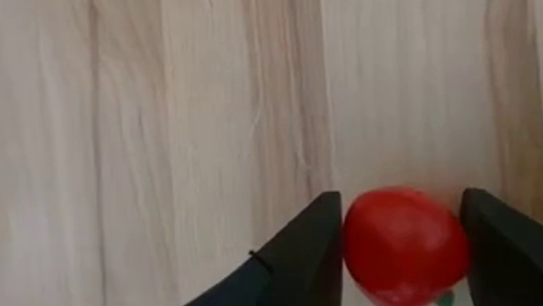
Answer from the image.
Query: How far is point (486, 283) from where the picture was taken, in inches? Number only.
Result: 3.4
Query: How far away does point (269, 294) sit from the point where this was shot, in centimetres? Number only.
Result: 6.5
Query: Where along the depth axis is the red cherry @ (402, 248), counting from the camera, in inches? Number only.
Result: 3.6
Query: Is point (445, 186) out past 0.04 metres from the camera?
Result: Yep
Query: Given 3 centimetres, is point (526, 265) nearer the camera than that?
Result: Nope
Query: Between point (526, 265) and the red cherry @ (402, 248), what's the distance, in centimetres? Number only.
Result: 2.5
